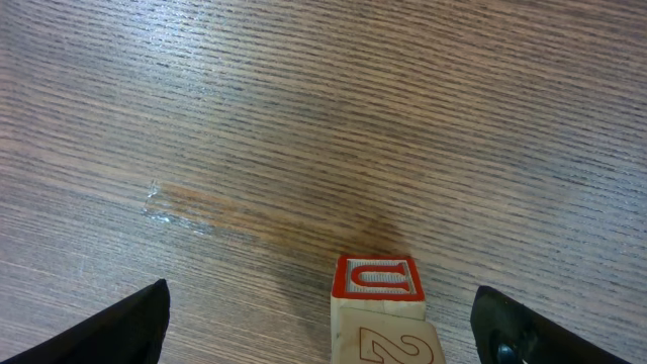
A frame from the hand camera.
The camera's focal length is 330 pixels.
Work out how far left or right the tower seen at <376, 280> is from the claw. No need to be exact.
2 centimetres to the right to line up with the tower seen at <376, 280>.
how far is the tower seen at <376, 280> in front of gripper along the direction its pointing
No need to be exact.
Around 2 centimetres to go.
